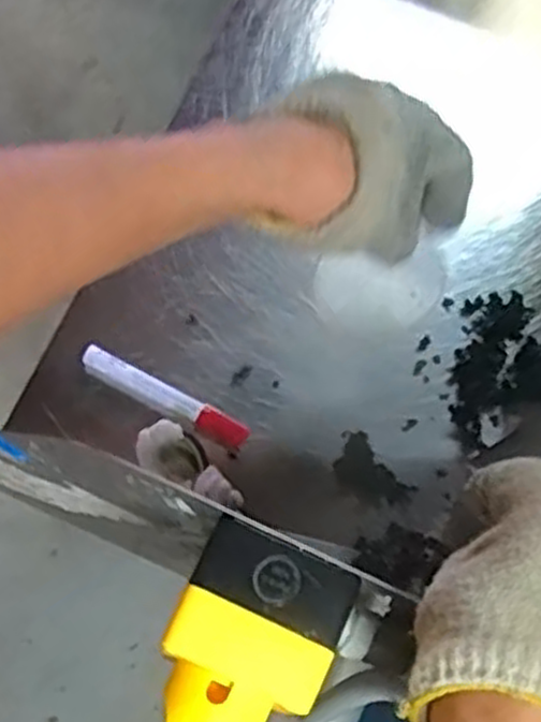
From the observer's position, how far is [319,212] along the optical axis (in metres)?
0.455

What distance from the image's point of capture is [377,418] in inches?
24.87

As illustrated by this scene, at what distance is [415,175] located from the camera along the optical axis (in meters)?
0.484

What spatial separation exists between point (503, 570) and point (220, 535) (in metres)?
0.120

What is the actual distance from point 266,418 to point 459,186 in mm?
207

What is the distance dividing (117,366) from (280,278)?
14.7 centimetres

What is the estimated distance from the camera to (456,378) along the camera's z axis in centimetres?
65.7

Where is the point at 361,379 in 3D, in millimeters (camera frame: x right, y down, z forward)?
(67, 17, 646)

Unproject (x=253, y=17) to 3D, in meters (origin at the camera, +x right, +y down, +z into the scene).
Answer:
(-0.019, -0.283, 0.764)

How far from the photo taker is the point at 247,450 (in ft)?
2.005

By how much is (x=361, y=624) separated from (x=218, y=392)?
275 millimetres

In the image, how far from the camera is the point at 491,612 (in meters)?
0.306

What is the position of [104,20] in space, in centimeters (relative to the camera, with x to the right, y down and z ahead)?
(-37.0, -72.3, 192.1)

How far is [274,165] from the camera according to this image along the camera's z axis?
1.435ft

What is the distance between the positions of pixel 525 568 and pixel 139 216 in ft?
0.759

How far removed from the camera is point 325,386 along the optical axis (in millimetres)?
639

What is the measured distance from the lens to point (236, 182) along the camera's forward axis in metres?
0.426
